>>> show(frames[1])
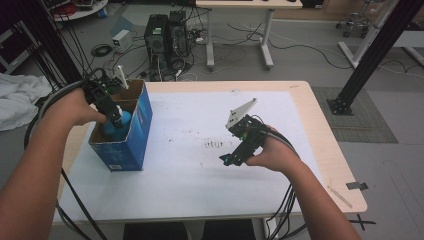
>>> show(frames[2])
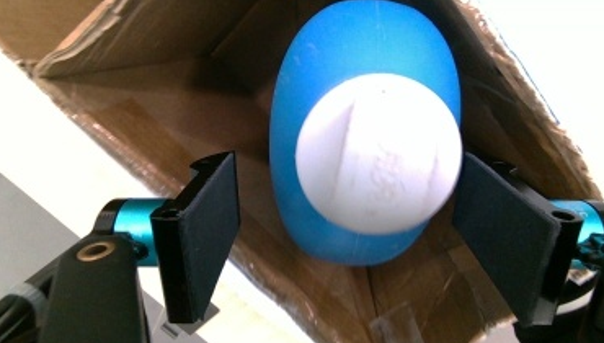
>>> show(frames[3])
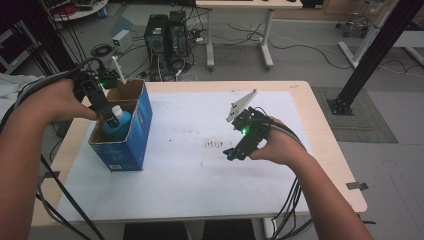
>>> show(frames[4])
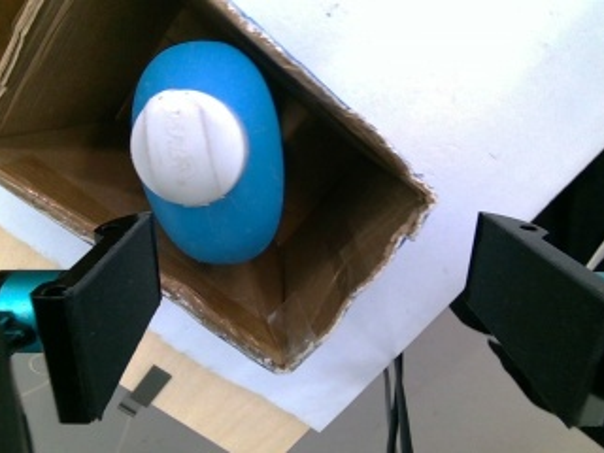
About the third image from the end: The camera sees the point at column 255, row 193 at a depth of 14.3 centimetres.
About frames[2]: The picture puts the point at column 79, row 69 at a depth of 10.4 centimetres.
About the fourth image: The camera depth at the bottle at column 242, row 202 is 13.9 centimetres.
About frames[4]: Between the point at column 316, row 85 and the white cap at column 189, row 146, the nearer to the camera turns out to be the white cap at column 189, row 146.
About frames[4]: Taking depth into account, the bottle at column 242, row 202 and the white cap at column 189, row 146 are 3.6 centimetres apart.
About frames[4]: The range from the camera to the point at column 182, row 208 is 14.0 centimetres.
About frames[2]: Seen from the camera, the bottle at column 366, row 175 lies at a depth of 6.4 centimetres.
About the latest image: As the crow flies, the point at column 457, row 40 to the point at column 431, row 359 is 99.7 centimetres.
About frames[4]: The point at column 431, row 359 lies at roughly 112.8 centimetres from the camera.
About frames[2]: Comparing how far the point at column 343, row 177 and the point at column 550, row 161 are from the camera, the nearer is the point at column 343, row 177.
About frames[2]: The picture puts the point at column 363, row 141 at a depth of 6.0 centimetres.
